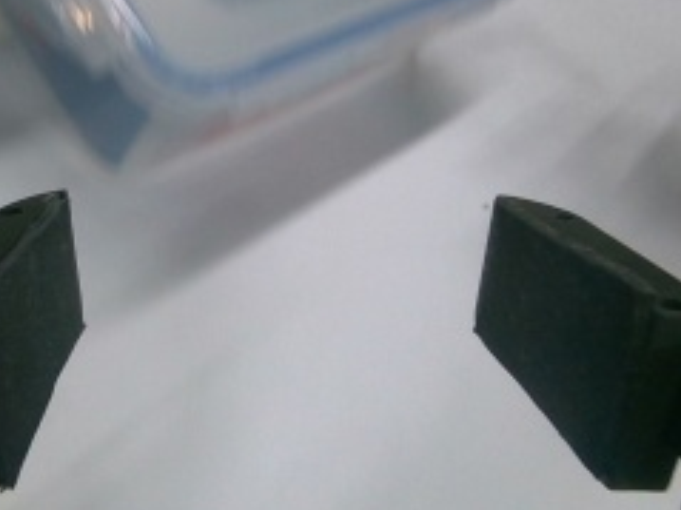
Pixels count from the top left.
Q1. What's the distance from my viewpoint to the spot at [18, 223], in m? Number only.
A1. 0.086

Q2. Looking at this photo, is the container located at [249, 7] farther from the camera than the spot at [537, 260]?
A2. Yep

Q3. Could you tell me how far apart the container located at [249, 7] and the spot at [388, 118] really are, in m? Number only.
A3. 0.121

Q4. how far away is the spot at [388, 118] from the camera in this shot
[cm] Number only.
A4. 27.8

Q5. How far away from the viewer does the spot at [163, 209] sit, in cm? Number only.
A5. 20.0

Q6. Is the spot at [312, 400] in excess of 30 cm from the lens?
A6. Nope

